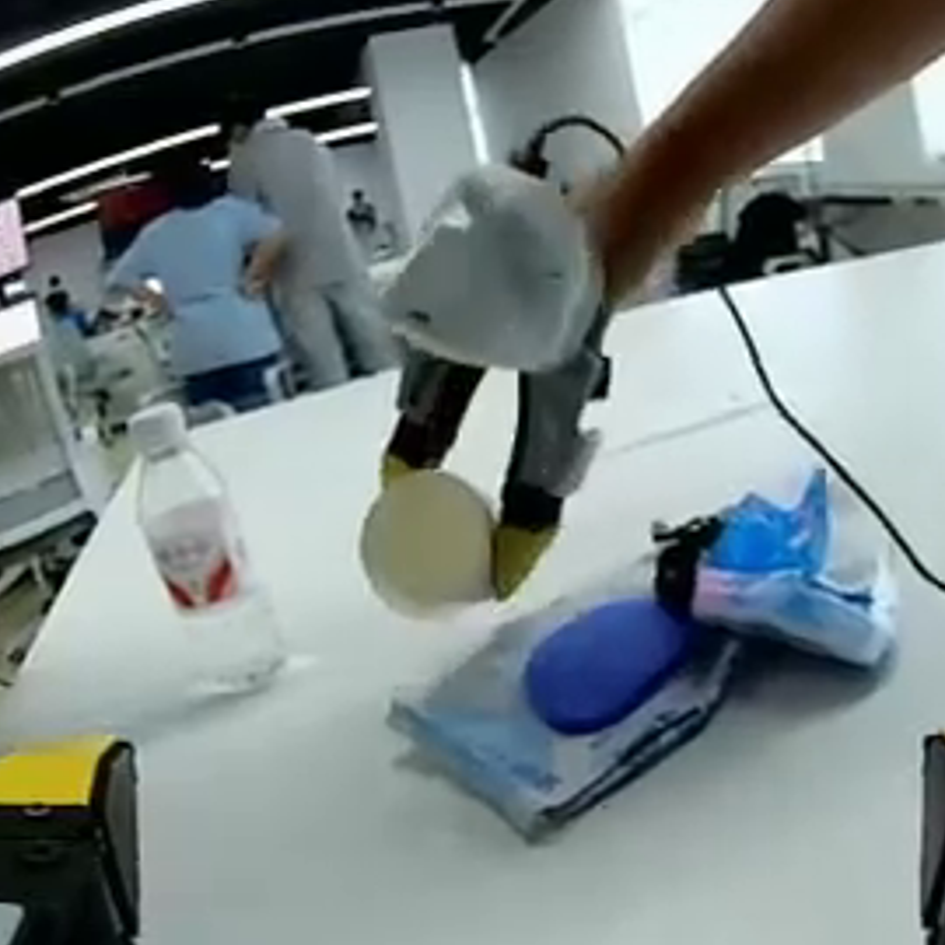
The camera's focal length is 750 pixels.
<question>If a laser dot intended for the packet located at (526,729) fell on the tissue pack, would the dot be off to the left or right of where it should be?</question>
<answer>right</answer>
<question>If a detector's box for the tissue pack landed squarely on the packet located at (526,729), is the box displaced to the right or left of where it belongs?</question>
<answer>left</answer>
<question>In a coordinate system for this image where y increases upward, would the bottle located at (201,554) get a higher y value than the packet located at (526,729)?</question>
<answer>yes</answer>
<question>To touch the bottle located at (201,554) and then the cup, should the gripper travel to the right or left?</question>
<answer>right</answer>
<question>Should the camera swing left or right to bring the bottle located at (201,554) toward the centre of the view?</question>
<answer>left</answer>
